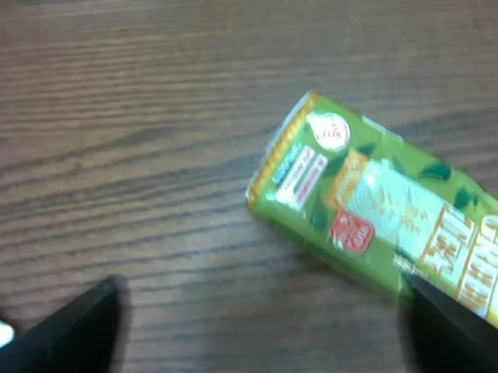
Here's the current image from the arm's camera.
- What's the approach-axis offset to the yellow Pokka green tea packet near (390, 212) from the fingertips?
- 5.4 cm
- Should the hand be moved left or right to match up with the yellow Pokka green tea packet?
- right
